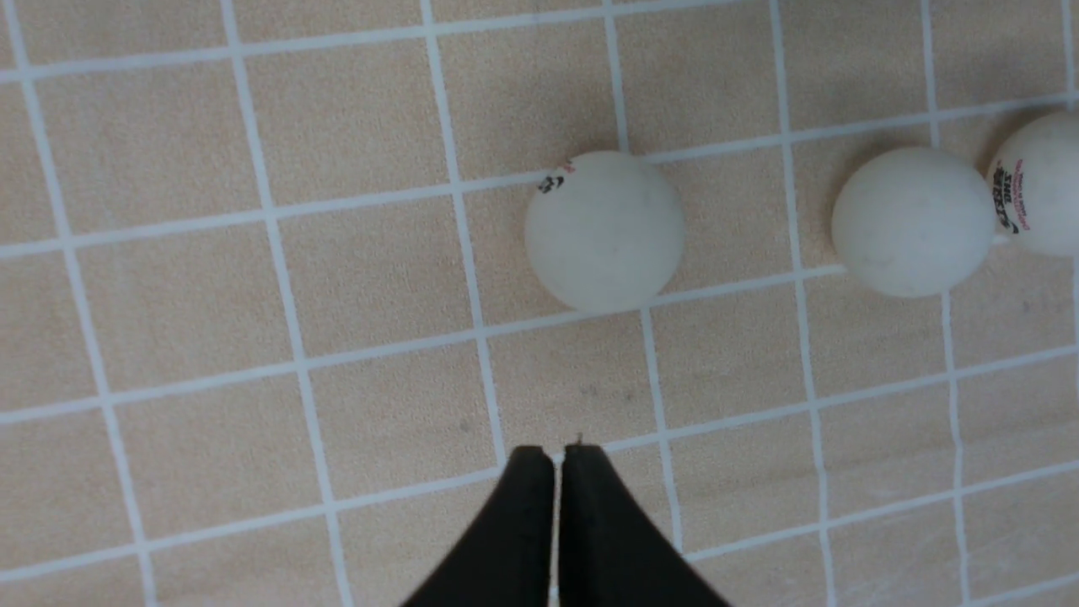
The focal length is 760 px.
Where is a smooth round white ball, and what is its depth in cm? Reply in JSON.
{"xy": [604, 222], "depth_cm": 17.1}
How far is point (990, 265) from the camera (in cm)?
23.5
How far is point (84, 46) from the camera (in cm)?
17.8
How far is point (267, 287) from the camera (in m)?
0.19
